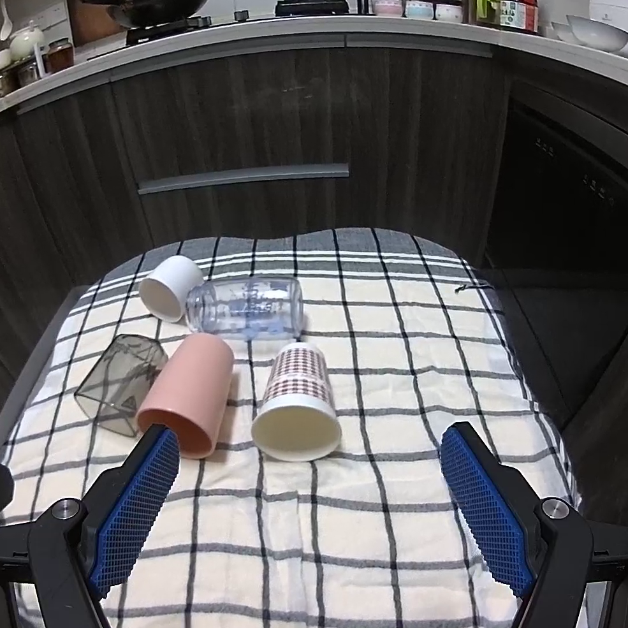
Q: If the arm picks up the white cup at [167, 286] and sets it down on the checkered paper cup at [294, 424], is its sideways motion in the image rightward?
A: yes
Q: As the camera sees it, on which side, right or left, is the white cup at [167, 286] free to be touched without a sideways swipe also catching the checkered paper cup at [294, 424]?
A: left
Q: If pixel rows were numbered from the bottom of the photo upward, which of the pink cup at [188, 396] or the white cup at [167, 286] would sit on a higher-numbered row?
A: the white cup
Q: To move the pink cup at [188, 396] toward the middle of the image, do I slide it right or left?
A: right
